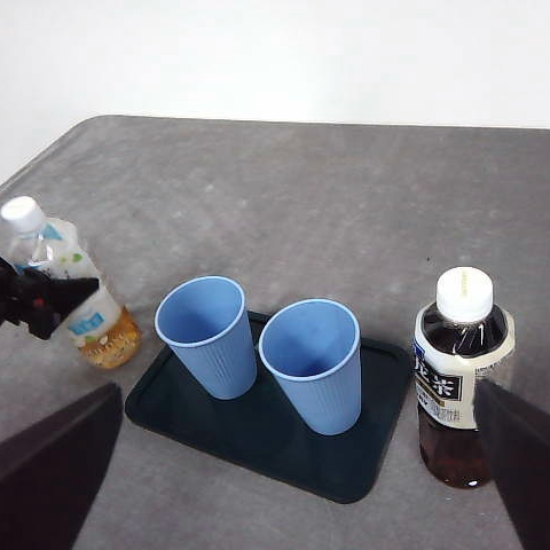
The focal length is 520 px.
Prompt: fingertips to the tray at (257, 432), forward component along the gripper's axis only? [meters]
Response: 0.290 m

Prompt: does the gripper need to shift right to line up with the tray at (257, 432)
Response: no

